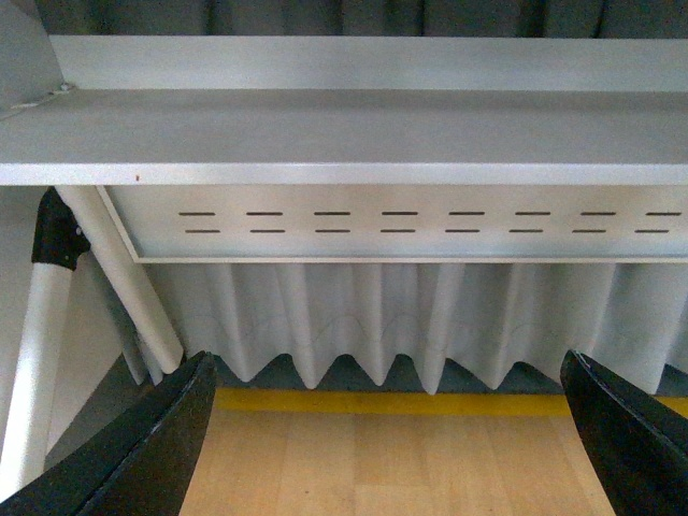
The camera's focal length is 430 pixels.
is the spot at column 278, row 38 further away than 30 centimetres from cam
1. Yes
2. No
1
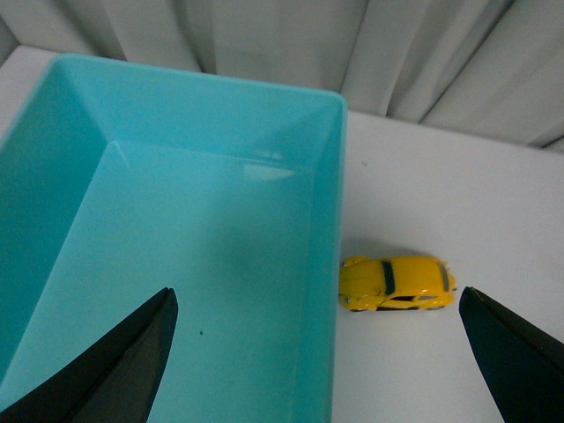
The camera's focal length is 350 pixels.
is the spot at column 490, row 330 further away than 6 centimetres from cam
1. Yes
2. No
1
